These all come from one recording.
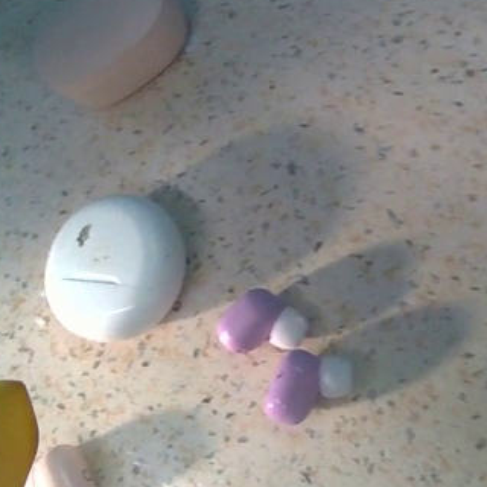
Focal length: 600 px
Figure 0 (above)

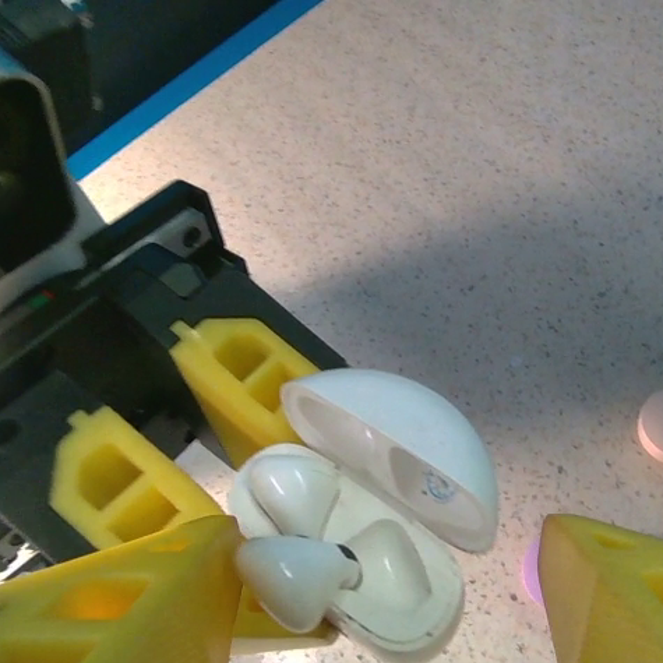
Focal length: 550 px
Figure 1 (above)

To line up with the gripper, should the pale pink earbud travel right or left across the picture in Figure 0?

Right

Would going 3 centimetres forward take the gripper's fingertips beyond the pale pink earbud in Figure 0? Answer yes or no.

No

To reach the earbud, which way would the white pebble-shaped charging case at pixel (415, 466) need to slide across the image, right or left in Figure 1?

Left

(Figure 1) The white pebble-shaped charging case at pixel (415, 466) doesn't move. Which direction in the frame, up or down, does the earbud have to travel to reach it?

Up

